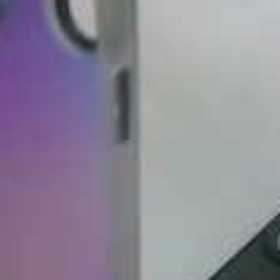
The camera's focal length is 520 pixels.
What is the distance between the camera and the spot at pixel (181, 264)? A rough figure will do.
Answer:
approximately 26 cm
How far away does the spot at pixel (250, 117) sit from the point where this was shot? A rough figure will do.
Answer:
approximately 32 cm
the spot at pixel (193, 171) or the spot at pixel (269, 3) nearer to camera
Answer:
the spot at pixel (193, 171)
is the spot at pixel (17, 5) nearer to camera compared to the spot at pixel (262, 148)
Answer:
yes
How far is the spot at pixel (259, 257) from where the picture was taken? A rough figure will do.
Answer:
approximately 25 cm
